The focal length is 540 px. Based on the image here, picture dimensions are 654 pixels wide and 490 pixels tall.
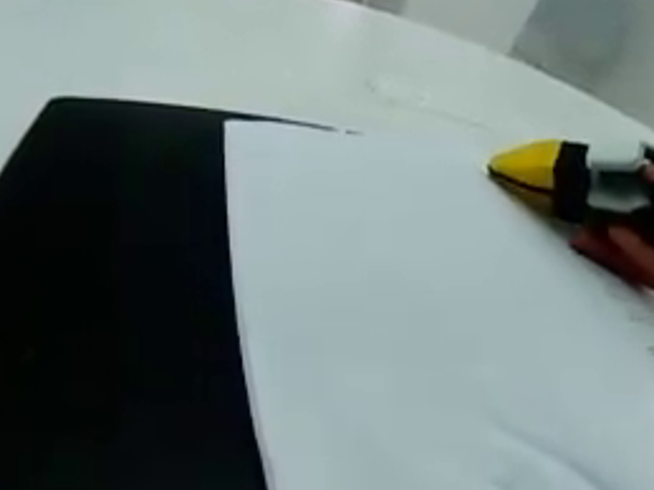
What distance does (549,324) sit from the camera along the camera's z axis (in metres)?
0.23

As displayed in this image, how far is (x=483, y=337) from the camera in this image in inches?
8.12

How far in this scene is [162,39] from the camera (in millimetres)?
442

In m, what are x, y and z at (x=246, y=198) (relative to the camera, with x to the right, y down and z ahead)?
(-0.038, -0.023, 0.247)

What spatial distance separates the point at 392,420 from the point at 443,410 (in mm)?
21

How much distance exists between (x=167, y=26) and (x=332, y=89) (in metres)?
0.19

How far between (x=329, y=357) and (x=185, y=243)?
77 mm

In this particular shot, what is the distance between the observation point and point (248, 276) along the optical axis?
7.89 inches

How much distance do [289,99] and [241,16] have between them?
284 mm

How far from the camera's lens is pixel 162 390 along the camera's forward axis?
0.15 metres

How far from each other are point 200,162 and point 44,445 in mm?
171

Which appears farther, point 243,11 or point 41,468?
point 243,11

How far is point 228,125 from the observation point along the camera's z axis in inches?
12.31

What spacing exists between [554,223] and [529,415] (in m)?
0.18

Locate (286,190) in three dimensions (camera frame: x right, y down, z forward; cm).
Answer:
(-2.0, -2.7, 26.2)

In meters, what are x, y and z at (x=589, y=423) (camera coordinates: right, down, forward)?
(0.101, 0.066, 0.179)

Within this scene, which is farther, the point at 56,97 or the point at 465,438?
the point at 56,97

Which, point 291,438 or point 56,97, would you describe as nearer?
point 291,438

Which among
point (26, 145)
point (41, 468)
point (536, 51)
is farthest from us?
point (536, 51)

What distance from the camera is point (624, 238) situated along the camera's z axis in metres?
0.28

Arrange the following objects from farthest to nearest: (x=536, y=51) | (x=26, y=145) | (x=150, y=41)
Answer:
(x=536, y=51), (x=150, y=41), (x=26, y=145)

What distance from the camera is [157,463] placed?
0.13 metres

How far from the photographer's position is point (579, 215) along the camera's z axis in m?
0.30
